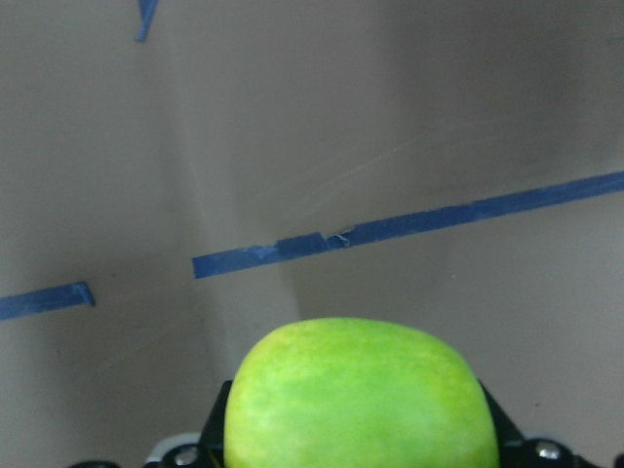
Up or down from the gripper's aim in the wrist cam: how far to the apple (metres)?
In the wrist camera image, the vertical offset of the apple from the gripper's pointing line is 0.016 m up.
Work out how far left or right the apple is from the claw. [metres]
Centering the tool tip on the apple calls for a sideways translation of 0.008 m left.
